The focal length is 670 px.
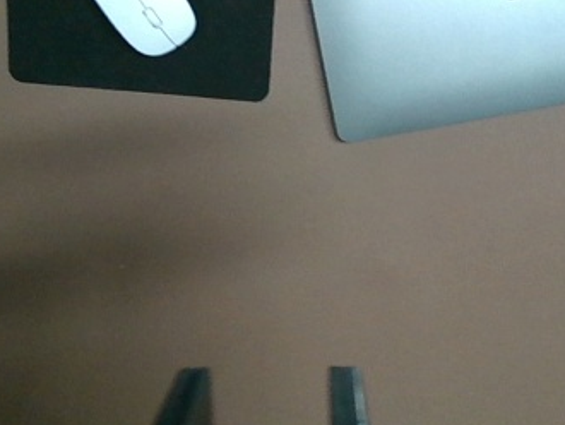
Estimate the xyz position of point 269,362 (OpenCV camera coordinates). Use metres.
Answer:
(-0.011, 0.130, 0.596)

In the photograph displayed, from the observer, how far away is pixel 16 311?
0.593 metres

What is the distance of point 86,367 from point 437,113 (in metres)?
0.376

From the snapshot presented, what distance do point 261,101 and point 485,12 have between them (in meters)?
0.184

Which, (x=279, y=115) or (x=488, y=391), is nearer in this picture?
(x=279, y=115)

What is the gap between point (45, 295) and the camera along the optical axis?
23.10 inches

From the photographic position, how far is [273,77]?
1.683ft

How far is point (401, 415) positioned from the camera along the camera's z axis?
0.606 meters

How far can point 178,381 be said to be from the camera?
0.158 metres

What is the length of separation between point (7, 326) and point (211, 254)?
194mm

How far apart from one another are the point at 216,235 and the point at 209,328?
86 mm

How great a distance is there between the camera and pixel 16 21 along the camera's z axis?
0.509m

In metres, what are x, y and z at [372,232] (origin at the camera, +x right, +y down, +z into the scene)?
(0.075, 0.016, 0.551)

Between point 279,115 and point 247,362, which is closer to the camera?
point 279,115

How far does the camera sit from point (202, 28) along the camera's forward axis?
50.3 cm

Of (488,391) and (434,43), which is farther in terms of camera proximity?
(488,391)

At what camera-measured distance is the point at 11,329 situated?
1.966 ft

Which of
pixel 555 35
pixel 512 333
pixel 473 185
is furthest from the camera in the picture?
pixel 512 333

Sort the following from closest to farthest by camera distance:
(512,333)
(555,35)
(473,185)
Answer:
(555,35) → (473,185) → (512,333)

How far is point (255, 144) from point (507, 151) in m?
0.202

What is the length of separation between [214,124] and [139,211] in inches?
3.88

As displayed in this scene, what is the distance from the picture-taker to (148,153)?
1.769 feet

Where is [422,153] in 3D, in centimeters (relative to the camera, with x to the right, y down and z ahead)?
(11.2, -4.8, 52.6)
